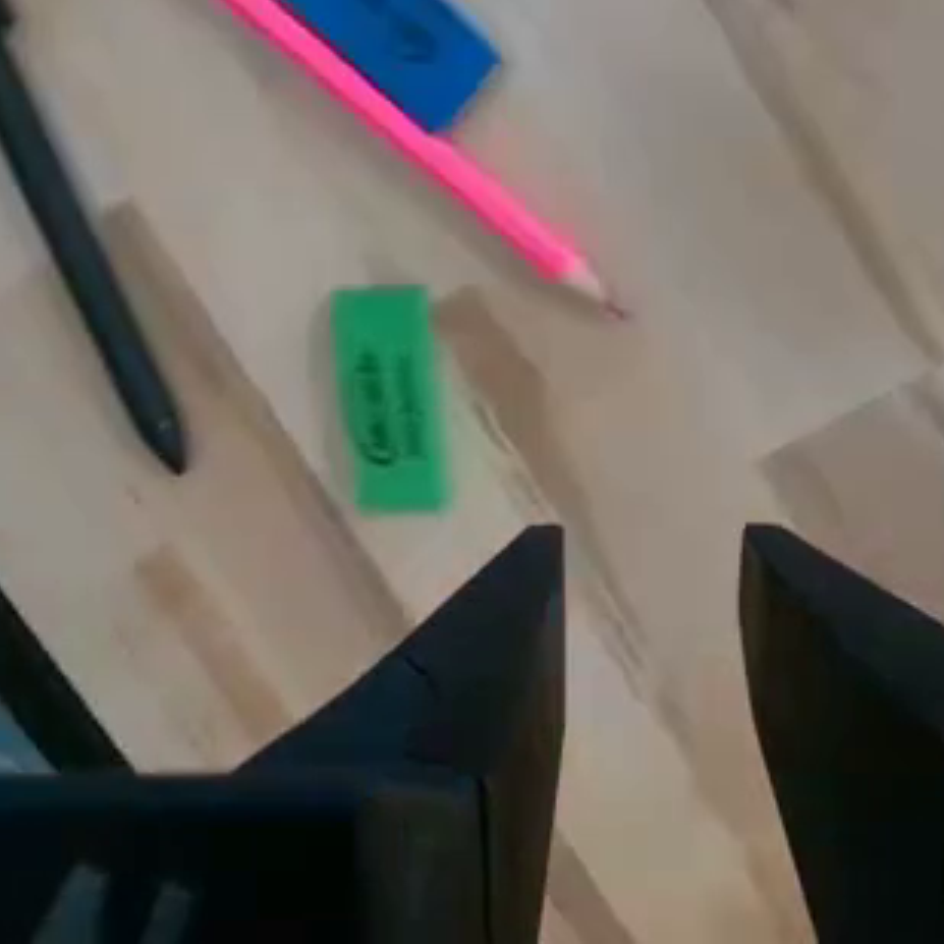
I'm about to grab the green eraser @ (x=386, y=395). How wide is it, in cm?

About 2.3 centimeters.

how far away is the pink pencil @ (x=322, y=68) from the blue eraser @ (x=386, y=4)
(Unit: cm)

About 1.8 centimeters.

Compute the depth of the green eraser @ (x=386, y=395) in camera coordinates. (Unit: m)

About 0.216 meters.

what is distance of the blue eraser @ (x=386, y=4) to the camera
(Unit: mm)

About 193 millimeters.

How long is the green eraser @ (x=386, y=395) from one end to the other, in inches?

About 2.0 inches.

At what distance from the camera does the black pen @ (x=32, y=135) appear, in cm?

About 21.3 centimeters.

